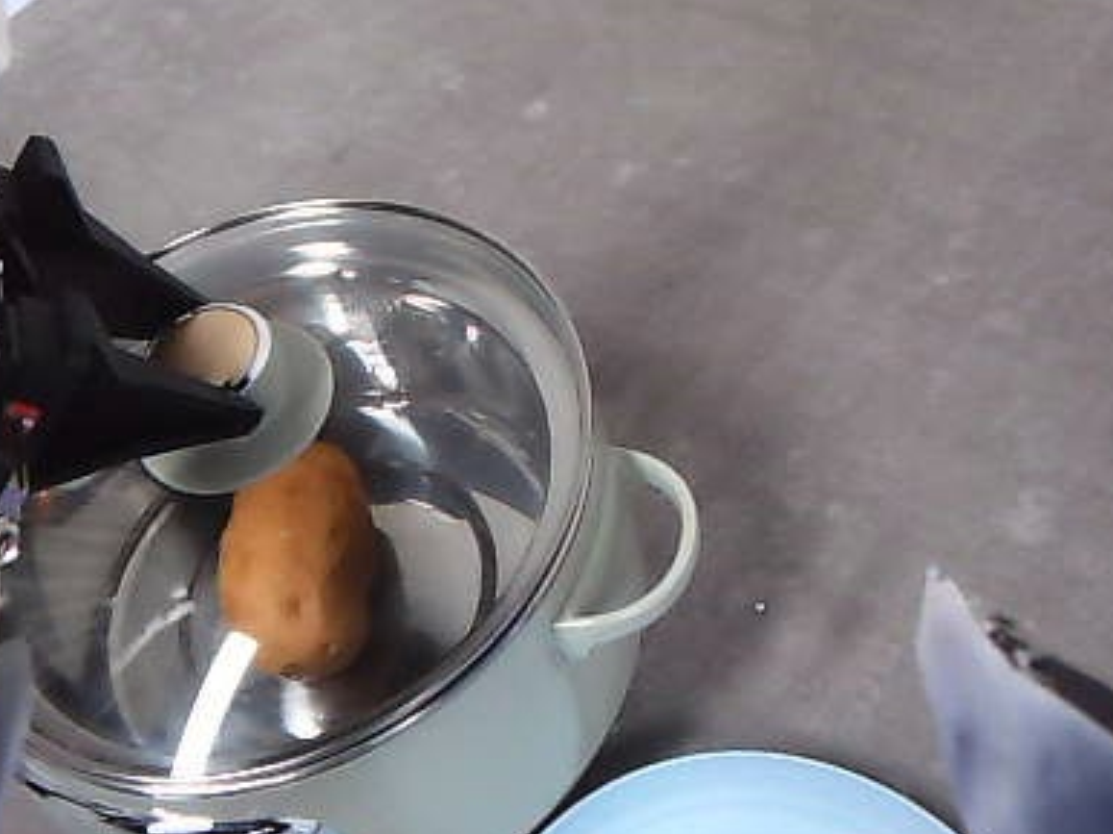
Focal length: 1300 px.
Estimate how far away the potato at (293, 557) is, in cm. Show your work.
True span ≈ 5.9 cm
Endpoints: (221, 548), (378, 569)
Span in the image = √((378 − 221)² + (569 − 548)²) = 158 px
Depth = focal length × true span ÷ span in the image = 1300 × 5.9 ÷ 158 = 48.5 cm
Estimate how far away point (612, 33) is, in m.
0.789
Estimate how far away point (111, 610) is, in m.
0.522
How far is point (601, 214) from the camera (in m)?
0.693
